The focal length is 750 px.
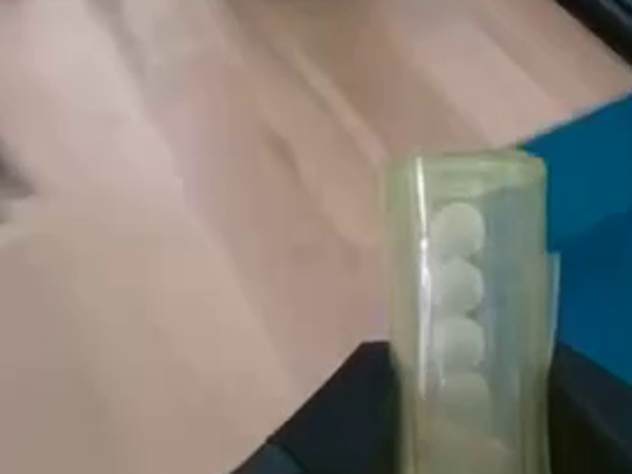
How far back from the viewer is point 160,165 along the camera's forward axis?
1.279 feet

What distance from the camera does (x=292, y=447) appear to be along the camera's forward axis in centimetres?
7.2

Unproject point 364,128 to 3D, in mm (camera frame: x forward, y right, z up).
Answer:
(392, 27, 57)

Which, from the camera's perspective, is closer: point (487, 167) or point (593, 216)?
point (487, 167)

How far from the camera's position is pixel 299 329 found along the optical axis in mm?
319

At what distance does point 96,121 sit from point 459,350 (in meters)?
0.357

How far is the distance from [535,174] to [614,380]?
2.9 centimetres

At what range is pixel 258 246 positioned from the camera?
0.351 m

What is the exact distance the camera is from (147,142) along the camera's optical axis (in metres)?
0.402

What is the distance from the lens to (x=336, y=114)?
0.401 meters

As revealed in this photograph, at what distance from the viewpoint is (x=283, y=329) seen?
0.320 meters

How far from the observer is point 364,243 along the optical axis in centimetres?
34.5

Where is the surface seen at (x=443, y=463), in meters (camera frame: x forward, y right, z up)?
(0.094, 0.017, -0.030)

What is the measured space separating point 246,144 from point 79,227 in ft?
0.299

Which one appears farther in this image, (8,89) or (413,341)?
(8,89)

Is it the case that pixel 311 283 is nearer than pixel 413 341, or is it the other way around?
pixel 413 341

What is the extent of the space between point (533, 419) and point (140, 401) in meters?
0.237
